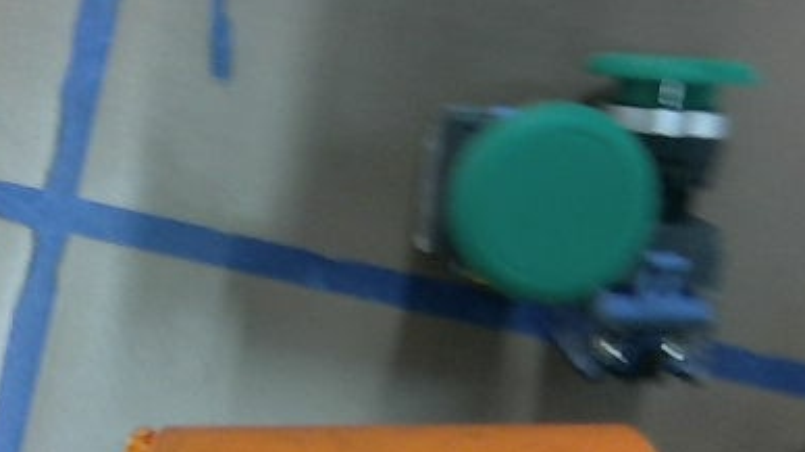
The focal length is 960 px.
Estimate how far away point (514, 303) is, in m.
0.261
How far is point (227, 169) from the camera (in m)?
0.253
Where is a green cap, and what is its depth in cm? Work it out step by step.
Pixel: (554, 203)
Opposite edges: (444, 203), (658, 203)
Span in pixels = 658 − 444 = 214 px
Actual span ≈ 4.0 cm
Depth = focal length × actual span ÷ span in pixels = 960 × 4.0 ÷ 214 = 17.9 cm
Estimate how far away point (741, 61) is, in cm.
25.5
